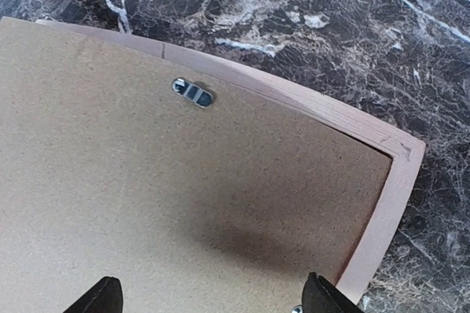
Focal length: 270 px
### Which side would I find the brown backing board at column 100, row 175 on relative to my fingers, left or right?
left

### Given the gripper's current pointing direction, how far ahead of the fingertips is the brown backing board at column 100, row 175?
2.3 inches

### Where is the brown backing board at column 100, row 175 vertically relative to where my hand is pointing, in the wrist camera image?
up by 0.7 inches

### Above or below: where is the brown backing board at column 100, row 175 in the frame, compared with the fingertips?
above

